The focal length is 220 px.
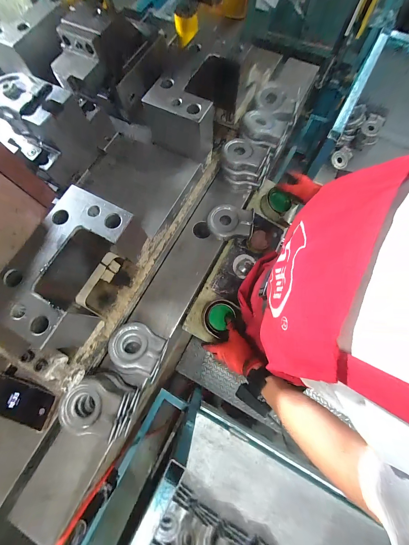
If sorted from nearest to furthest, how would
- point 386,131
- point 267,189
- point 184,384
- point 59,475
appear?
point 59,475 → point 267,189 → point 386,131 → point 184,384

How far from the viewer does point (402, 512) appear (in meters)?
0.174

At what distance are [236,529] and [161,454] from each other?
657 mm

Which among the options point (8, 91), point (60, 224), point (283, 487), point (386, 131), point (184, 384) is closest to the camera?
point (60, 224)

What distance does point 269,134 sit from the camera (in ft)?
1.923

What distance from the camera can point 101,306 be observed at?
516 mm

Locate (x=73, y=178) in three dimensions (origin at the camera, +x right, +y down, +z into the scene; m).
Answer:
(-0.284, -0.204, 0.477)

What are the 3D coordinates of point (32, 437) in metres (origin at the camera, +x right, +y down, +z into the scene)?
(-0.363, 0.350, 0.465)

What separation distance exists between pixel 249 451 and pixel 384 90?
1.494 m

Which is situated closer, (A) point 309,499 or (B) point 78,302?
(B) point 78,302

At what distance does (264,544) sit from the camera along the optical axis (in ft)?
2.293

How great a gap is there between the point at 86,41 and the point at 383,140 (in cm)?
119.9

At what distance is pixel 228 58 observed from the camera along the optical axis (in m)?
0.452

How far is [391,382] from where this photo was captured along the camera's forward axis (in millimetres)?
152

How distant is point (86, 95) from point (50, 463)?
0.775m

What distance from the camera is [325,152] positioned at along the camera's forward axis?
0.746 meters

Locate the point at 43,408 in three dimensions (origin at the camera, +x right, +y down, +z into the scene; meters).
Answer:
(-0.350, 0.296, 0.478)

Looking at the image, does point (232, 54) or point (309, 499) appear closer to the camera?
point (232, 54)

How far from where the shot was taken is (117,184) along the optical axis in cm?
47.5

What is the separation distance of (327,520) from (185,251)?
1044mm

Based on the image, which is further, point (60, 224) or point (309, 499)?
point (309, 499)

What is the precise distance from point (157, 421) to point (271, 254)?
4.447ft

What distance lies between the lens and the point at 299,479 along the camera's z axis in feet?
2.512
